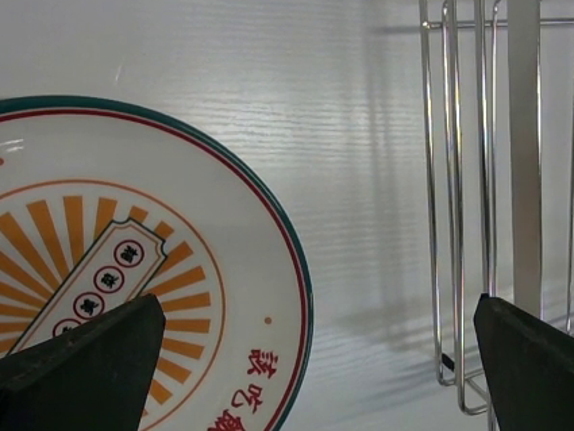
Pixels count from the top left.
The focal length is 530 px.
How far is the rack seen at (x=524, y=118) from me, looking through this camera (m)? A rough figure will do. Return JSON. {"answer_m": 0.18}
Can you measure the rack seen at (x=524, y=118) to the surface at (x=466, y=385) (m)? A rough figure will do. Return JSON. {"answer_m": 0.21}
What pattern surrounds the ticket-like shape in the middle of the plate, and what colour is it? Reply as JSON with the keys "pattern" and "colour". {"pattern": "sunburst rays", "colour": "orange"}
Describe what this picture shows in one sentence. A decorated round plate and a wire rack sit on a pale surface, with two dark gripper fingers reaching in from the bottom corners.
Compare the surface at (x=527, y=316) with the surface at (x=146, y=254): which one is closer to the camera? Return JSON. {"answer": "surface at (x=527, y=316)"}
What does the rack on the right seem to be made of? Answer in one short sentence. It seems to be made of shiny metal wire.
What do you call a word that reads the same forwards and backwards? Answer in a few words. A palindrome.
How far does the camera sit from the surface at (x=385, y=15) (m)? A rough figure will do. Return JSON. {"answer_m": 0.27}
